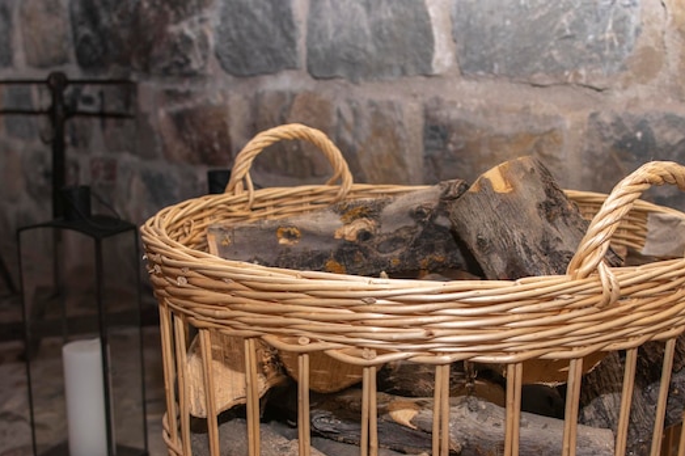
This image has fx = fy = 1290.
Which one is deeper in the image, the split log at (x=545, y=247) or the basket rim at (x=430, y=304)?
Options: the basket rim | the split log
the split log
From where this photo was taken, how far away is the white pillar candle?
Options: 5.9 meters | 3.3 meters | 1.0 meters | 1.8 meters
1.8 meters
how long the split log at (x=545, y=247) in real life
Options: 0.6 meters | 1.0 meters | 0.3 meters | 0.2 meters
0.3 meters
